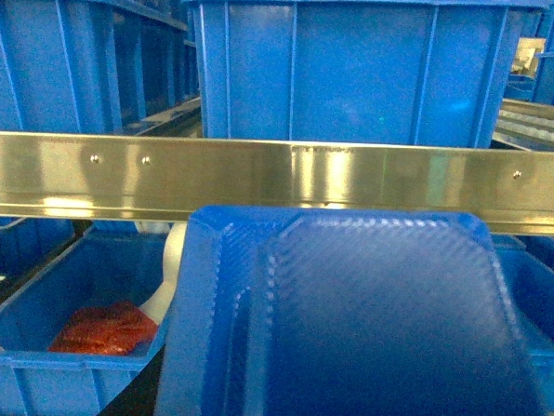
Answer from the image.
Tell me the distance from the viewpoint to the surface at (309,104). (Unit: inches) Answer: 15.2 in
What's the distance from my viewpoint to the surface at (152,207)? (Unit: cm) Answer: 41.1 cm
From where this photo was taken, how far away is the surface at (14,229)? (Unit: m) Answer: 1.066 m
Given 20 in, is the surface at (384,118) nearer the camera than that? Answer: yep
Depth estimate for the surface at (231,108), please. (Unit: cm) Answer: 38.8 cm
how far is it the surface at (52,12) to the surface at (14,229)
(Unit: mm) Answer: 914 mm
